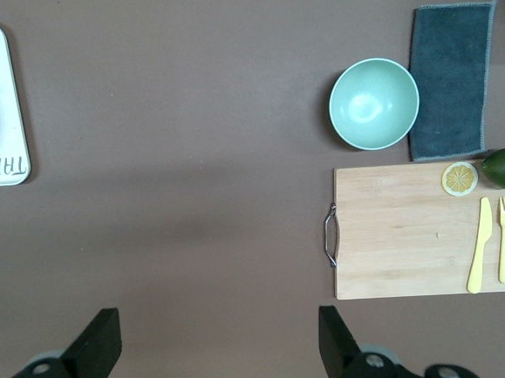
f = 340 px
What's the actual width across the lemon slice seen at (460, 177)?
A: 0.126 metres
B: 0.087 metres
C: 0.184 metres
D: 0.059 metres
D: 0.059 metres
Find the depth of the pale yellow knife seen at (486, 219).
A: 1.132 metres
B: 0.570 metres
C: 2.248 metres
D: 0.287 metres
B: 0.570 metres
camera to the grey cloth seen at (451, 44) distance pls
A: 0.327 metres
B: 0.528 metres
B: 0.528 metres
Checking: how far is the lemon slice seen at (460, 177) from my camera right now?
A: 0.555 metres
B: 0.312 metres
A: 0.555 metres
